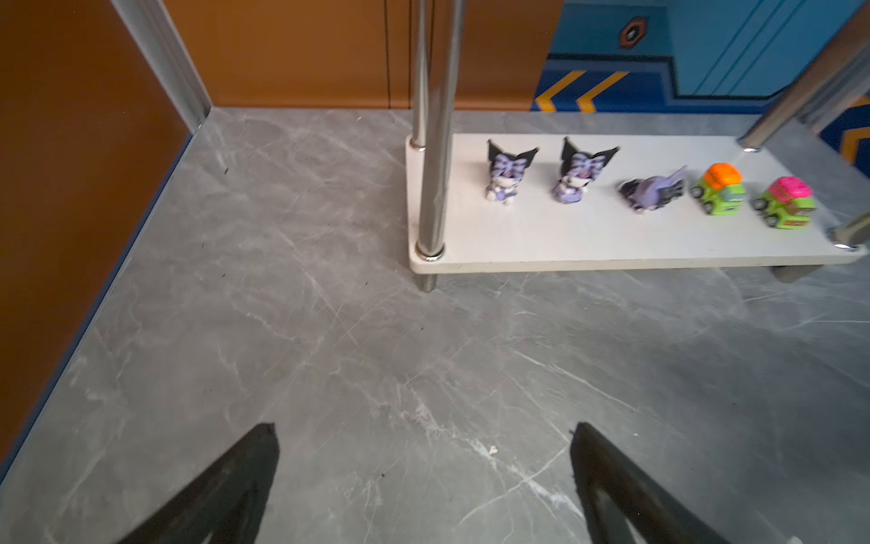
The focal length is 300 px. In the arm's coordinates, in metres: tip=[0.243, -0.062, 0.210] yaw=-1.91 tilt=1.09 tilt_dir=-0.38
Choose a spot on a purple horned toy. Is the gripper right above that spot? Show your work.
Purple horned toy: pixel (648, 193)
Spot straight below the gripper: (410, 477)
Offset right in the picture ~ 0.243 m
Offset up in the picture ~ 0.230 m
Picture right, in the arm's axes = (cos(yaw), sin(yaw)) = (cos(-1.91), sin(-1.91)) = (-0.333, -0.943)
Picture up, in the arm's axes = (-sin(yaw), cos(yaw)) = (0.943, -0.333)
Move = offset right * picture right + offset up * picture up = 0.243 * (-0.333, -0.943) + 0.230 * (0.943, -0.333) = (0.136, -0.306) m
Target = tip + move = (0.243, -0.062) + (0.136, -0.306) = (0.379, -0.368) m
Length of the move = sqrt(0.136**2 + (-0.306)**2) = 0.335 m
Lined up (within 0.02 m)? 0.335 >= 0.02, so no
